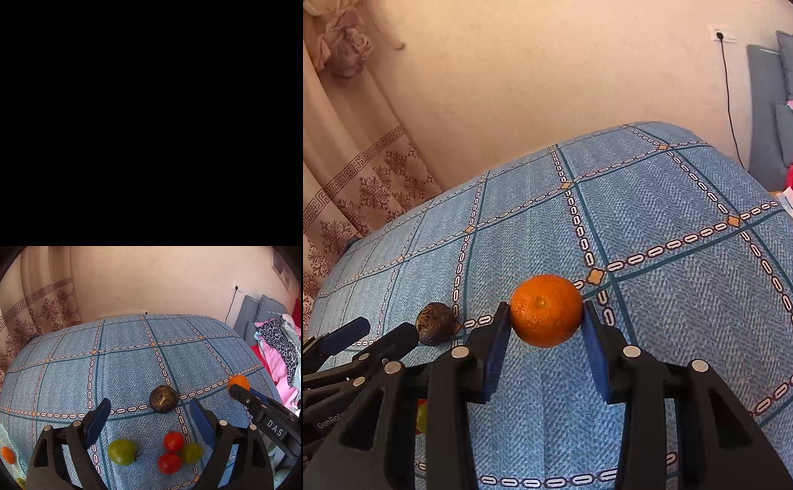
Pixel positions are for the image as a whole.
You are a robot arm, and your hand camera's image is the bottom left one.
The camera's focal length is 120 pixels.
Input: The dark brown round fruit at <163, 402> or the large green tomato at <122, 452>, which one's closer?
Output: The large green tomato is nearer.
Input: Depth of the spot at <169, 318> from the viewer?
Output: 0.329 m.
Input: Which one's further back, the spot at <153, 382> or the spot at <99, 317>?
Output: The spot at <99, 317> is deeper.
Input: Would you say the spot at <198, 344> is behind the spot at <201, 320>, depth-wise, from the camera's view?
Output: no
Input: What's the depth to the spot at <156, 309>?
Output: Maybe 0.879 m.
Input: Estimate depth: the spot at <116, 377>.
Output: Close to 0.182 m.
